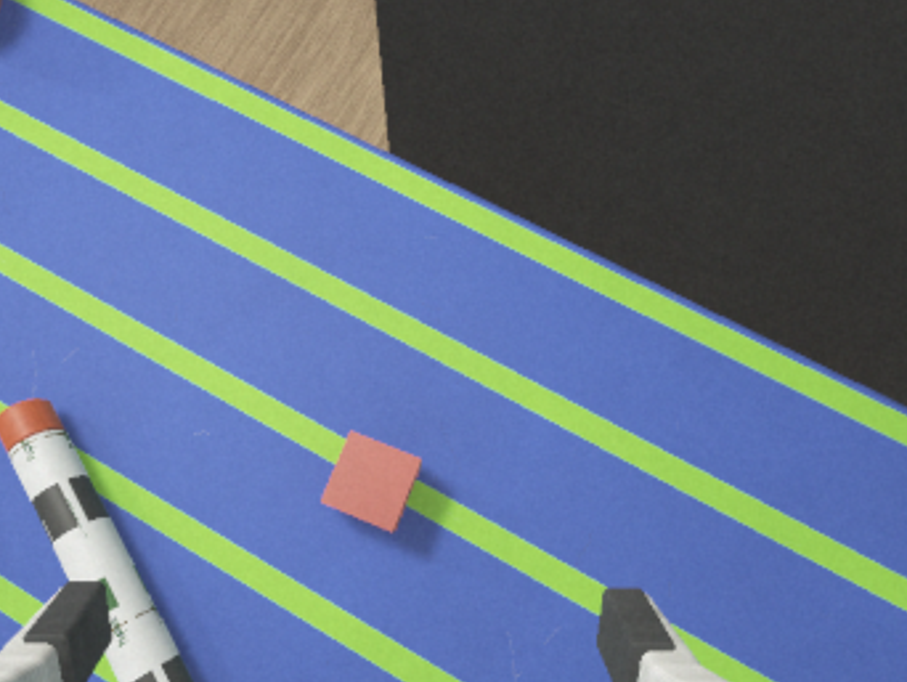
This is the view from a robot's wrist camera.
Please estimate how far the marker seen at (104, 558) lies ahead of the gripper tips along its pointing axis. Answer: Approx. 5.7cm.
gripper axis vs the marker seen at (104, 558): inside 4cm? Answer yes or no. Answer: No.
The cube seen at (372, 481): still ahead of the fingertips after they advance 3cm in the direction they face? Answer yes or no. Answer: Yes.
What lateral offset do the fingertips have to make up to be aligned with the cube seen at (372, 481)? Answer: Right by 0.2cm.
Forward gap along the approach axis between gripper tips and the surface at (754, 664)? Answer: Approx. 4.8cm.
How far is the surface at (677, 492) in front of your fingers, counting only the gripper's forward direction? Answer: Approx. 7.3cm.
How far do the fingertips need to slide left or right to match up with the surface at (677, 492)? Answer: Right by 9.4cm.
